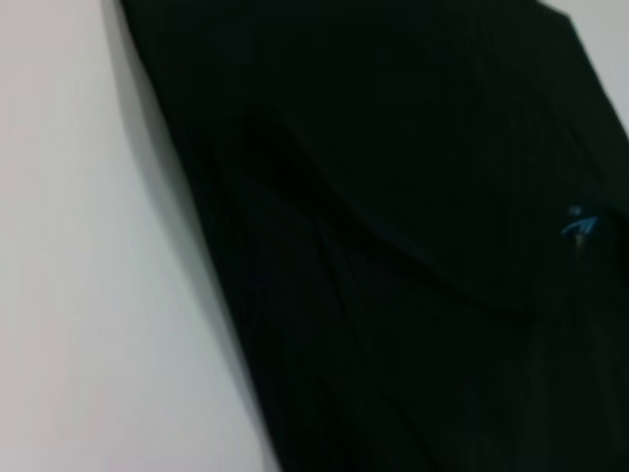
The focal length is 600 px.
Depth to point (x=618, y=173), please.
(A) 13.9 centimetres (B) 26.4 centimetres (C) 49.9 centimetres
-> C
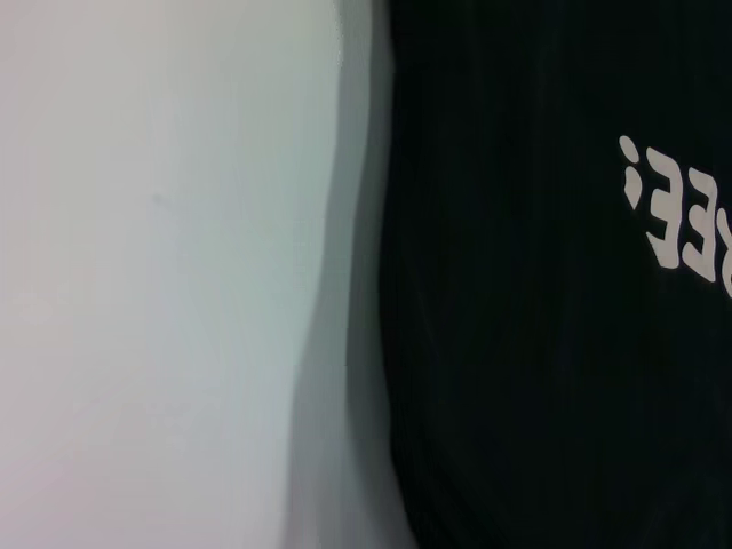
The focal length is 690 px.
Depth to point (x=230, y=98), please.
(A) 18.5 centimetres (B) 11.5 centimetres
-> A
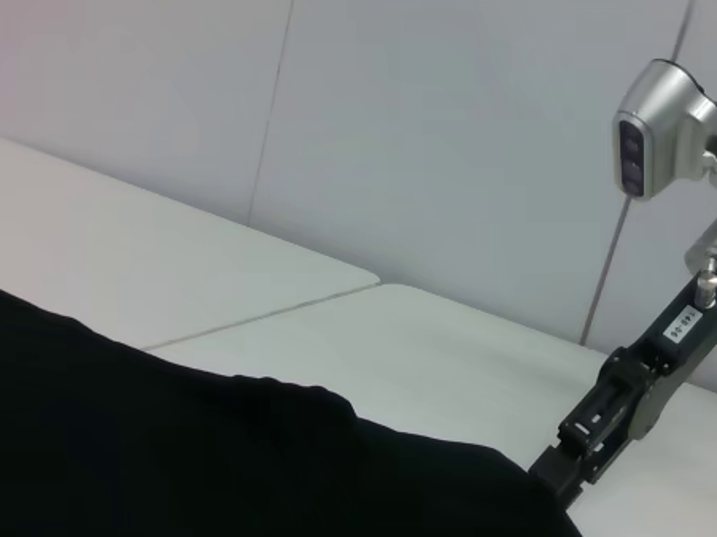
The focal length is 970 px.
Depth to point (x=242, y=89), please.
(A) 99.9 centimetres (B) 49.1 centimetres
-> A
